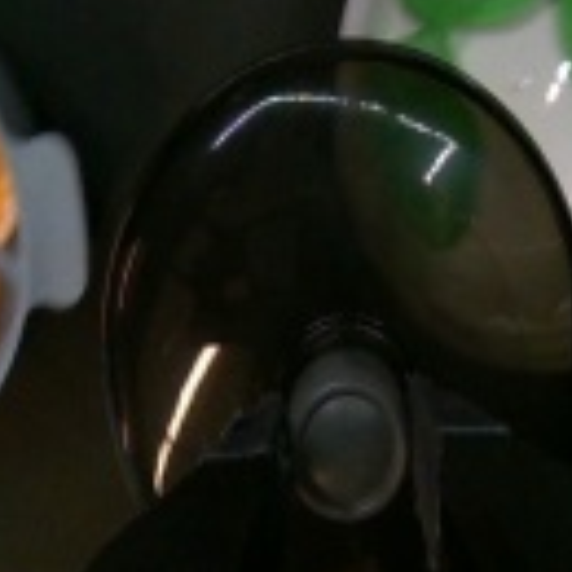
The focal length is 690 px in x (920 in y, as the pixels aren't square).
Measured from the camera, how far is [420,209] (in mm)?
141

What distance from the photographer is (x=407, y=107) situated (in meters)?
0.14

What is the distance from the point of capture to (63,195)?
0.23 metres

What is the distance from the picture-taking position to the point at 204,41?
264mm

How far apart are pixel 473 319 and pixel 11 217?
0.19 metres

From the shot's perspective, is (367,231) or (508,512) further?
(367,231)

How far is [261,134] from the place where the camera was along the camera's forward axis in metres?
0.14

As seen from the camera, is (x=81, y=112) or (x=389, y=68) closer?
(x=389, y=68)

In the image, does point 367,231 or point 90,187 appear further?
point 90,187

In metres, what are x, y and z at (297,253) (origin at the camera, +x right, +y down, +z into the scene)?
(0.002, -0.005, 0.144)

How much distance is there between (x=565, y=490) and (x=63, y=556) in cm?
27.8

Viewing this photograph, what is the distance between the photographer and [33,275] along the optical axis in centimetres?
23.4

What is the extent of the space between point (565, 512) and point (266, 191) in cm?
7.7

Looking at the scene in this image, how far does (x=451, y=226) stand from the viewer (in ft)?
0.47

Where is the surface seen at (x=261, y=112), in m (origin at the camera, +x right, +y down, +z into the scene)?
(-0.005, -0.026, 0.141)

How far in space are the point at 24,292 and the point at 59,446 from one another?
92mm

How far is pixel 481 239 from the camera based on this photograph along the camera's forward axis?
14.2cm
